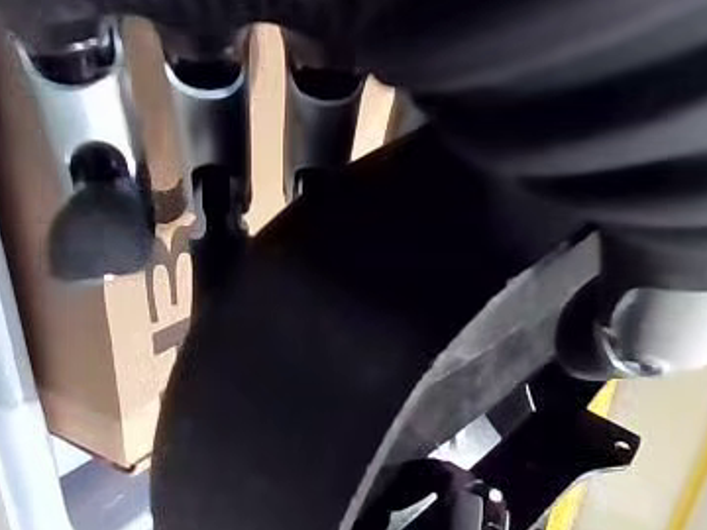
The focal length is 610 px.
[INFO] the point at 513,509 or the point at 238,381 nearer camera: point at 238,381
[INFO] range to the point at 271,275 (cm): 13.1
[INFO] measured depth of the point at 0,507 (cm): 87.7
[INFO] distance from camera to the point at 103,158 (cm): 12.3
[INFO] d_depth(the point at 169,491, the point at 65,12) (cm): 3.7
